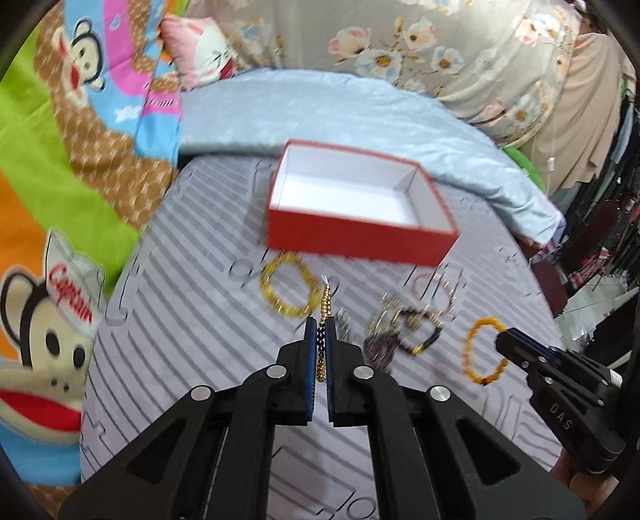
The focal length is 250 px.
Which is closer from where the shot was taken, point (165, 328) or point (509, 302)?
point (165, 328)

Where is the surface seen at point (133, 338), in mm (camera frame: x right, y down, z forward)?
(-187, 79, 186)

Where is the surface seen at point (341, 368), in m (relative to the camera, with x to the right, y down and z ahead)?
(0.007, 0.037, 0.077)

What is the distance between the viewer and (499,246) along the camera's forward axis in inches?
14.75

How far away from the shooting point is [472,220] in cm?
40.7

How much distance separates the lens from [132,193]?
33.0 centimetres

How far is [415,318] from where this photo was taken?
256 mm

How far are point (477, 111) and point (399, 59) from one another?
19.03 inches

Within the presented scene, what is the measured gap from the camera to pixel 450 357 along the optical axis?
0.232 m

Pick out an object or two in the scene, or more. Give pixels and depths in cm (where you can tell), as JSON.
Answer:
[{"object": "open red box", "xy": [360, 204], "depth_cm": 37.4}, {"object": "yellow bead bracelet", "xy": [286, 289]}, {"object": "dark bead bracelet", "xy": [420, 329]}, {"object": "gold bead chain", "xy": [323, 308]}]

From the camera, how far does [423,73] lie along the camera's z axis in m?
0.857

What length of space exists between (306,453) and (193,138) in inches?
19.95

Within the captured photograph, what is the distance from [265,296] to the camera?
0.816ft

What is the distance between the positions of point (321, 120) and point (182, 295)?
480mm

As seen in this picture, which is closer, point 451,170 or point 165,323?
point 165,323

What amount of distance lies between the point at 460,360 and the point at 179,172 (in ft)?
1.741

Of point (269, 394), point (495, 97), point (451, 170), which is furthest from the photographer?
point (495, 97)

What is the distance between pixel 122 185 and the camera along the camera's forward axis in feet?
1.006
